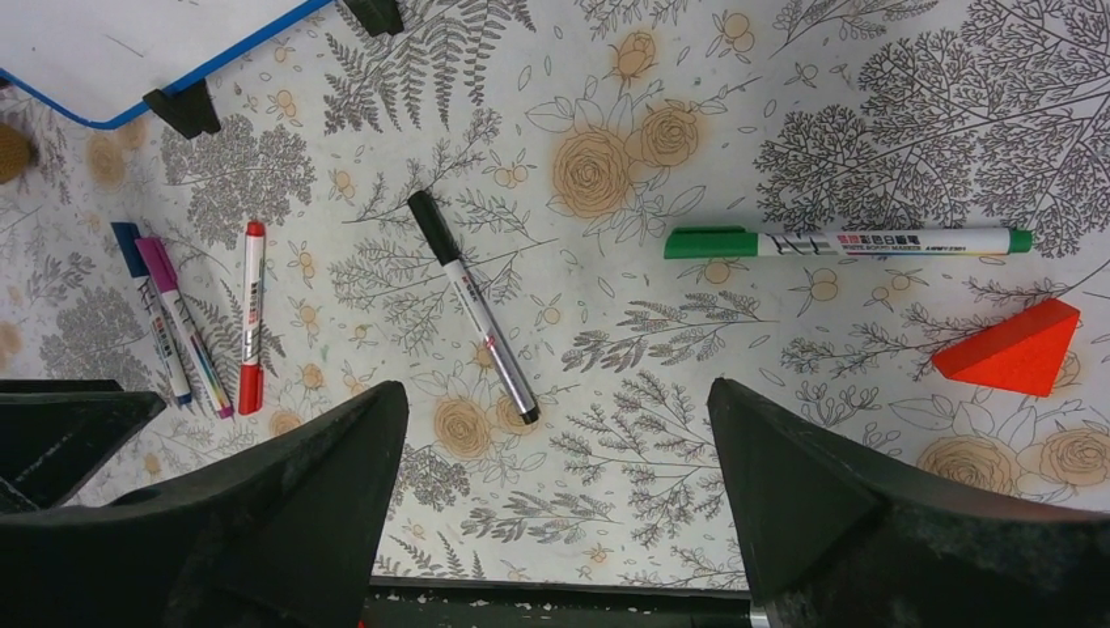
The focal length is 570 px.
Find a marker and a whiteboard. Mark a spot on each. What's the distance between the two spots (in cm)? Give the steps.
Marker: at (422, 206), depth ≈ 30.7 cm
Whiteboard: at (90, 52), depth ≈ 31.5 cm
Difference across the image ≈ 20.9 cm
Depth difference = 31.5 − 30.7 = 0.8 cm
Distance = √(difference across the image² + depth difference²) = √(20.9² + 0.8²) = 20.9 cm
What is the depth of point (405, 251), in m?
0.329
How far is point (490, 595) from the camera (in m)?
0.375
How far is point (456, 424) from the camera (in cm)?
34.8
